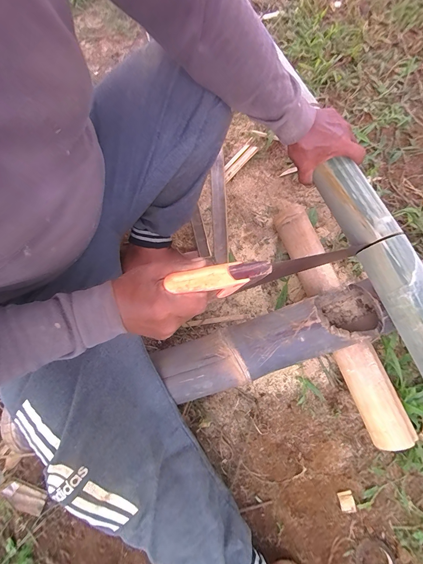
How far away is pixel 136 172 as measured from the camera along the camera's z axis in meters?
0.411

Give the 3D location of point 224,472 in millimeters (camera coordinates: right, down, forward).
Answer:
(21, 360, 535)

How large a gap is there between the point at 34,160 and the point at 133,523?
460 millimetres

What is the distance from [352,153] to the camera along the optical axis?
1.475 feet

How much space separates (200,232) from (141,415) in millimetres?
395

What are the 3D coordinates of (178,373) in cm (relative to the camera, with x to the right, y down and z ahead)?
(-5.7, 15.0, 45.5)

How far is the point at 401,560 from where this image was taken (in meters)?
0.504

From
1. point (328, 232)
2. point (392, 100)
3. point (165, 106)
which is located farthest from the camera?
point (392, 100)

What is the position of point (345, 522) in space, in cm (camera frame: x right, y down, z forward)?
(23.8, 43.2, 52.6)

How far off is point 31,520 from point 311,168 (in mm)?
807

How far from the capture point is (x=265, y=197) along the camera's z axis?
694mm

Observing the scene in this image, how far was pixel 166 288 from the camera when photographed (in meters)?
0.289

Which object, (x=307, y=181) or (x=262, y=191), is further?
(x=262, y=191)

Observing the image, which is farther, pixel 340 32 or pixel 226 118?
pixel 340 32

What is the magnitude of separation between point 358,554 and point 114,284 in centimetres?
63.3

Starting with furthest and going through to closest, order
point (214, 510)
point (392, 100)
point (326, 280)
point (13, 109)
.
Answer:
point (392, 100), point (326, 280), point (214, 510), point (13, 109)

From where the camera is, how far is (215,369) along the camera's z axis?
45.3 cm

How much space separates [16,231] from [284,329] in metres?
0.393

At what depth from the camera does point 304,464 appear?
552 mm

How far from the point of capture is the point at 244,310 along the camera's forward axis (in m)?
0.621

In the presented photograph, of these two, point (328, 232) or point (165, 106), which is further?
point (328, 232)

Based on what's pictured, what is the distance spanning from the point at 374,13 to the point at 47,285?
1174mm

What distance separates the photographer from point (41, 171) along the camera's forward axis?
9.46 inches
